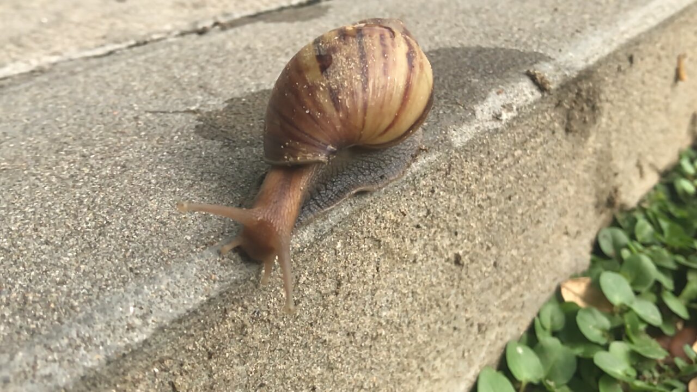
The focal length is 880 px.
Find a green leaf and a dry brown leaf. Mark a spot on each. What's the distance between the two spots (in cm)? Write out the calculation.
Green leaf: at (556, 360), depth ≈ 32.8 cm
Dry brown leaf: at (585, 294), depth ≈ 35.9 cm
Difference in the image plane ≈ 2.9 cm
Depth difference = 35.9 - 32.8 = 3.1 cm
Distance = √(difference in the image plane² + depth difference²) = √(2.9² + 3.1²) = 4.2 cm
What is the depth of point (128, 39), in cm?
39.3
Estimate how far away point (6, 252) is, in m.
0.244
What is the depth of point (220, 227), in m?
0.257
